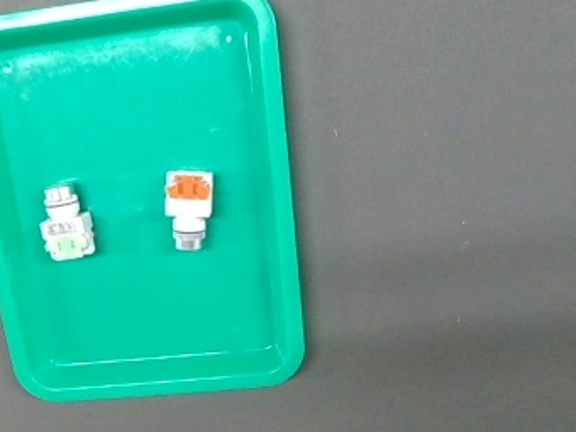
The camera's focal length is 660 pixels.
The camera's distance to the spot at pixel column 214, row 197 comes out to 57 cm.
The camera's distance to the spot at pixel column 527, row 92 comes out to 56 cm.
Relative to the camera, the spot at pixel column 187, row 390 sits at a depth of 58 cm.
